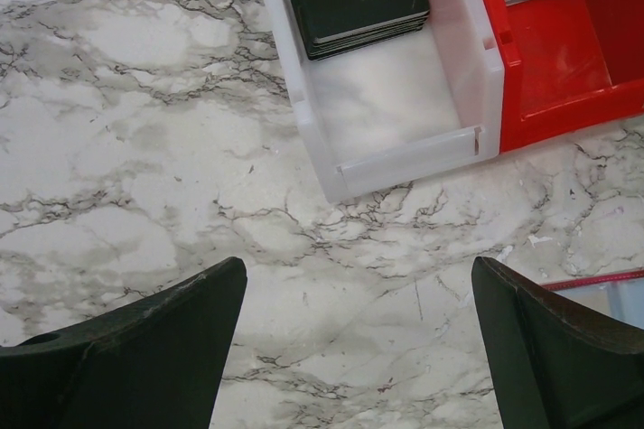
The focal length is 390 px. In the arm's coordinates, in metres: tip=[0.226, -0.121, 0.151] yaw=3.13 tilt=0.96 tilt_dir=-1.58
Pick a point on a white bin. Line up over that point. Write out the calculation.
White bin: at (398, 101)
Going straight down, the gripper lands at: (367, 259)
Offset right in the image ~ 0.025 m
Offset up in the image ~ 0.118 m
Image right, in the arm's axes = (cos(yaw), sin(yaw)) = (cos(3.13), sin(3.13)) = (-1.000, 0.012)
Image up, in the arm's axes = (-sin(yaw), cos(yaw)) = (-0.012, -1.000)
Move = offset right * image right + offset up * image up = 0.025 * (-1.000, 0.012) + 0.118 * (-0.012, -1.000) = (-0.026, -0.118) m
New position = tip + move = (0.226, -0.121) + (-0.026, -0.118) = (0.200, -0.239) m
Length of the move = sqrt((-0.026)**2 + (-0.118)**2) = 0.121 m
Lined up already (within 0.02 m)? 0.121 >= 0.02, so no
